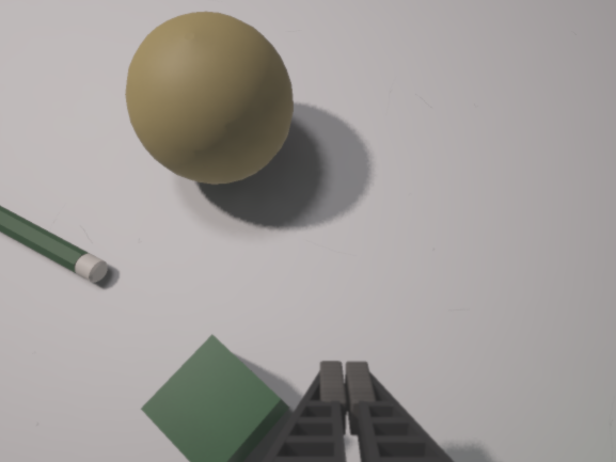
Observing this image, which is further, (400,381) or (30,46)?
(30,46)

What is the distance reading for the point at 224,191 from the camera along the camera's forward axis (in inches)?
8.49

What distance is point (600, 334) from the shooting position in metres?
0.18

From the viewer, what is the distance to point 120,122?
23.6 cm

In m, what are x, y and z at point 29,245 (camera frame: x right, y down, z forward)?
(-0.119, 0.007, 0.202)

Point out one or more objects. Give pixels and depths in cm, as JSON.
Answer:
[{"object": "cube", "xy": [215, 410], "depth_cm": 14.5}, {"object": "ball", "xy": [209, 97], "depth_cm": 16.3}, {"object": "pencil", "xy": [31, 235], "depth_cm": 20.0}]

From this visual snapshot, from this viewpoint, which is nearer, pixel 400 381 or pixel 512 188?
pixel 400 381

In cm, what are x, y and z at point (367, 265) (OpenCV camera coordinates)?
(2.5, 1.5, 19.6)

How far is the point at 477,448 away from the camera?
6.46 inches

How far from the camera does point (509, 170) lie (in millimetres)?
213

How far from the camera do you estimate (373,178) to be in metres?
0.21

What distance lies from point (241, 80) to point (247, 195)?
0.199 feet

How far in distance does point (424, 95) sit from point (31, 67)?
0.680 feet

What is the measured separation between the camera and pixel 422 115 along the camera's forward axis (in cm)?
22.8

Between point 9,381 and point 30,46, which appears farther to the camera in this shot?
point 30,46

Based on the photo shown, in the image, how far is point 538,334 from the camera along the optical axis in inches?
7.10

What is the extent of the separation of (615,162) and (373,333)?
0.14 meters

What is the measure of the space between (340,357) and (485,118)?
0.13 metres
